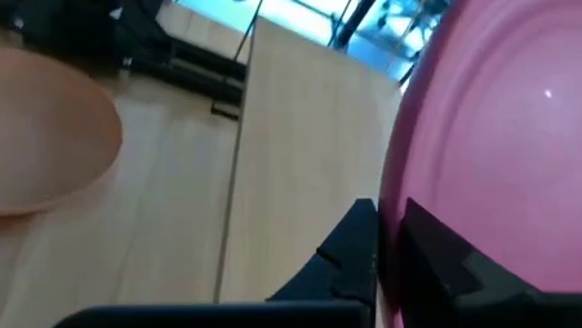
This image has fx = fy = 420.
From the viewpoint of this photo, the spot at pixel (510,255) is 14 cm away.
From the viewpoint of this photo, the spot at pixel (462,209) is 13 cm away.
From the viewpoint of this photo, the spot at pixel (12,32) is 49 cm away.
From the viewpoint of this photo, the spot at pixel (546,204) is 14 cm away.
